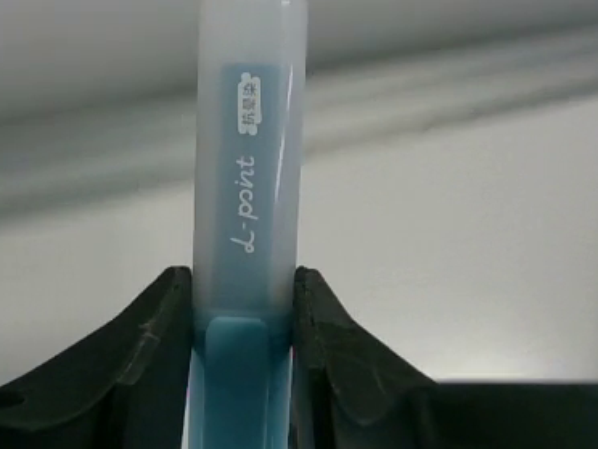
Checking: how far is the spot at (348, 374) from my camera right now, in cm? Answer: Around 8.5 centimeters.
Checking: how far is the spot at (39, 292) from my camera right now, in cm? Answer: Around 30.5 centimeters.
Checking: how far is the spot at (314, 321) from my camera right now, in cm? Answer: Around 10.8 centimeters.
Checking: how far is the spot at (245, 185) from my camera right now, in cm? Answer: Around 12.8 centimeters.
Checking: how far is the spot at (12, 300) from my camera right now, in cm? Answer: Around 30.1 centimeters.
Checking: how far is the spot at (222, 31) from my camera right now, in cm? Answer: Around 12.5 centimeters.
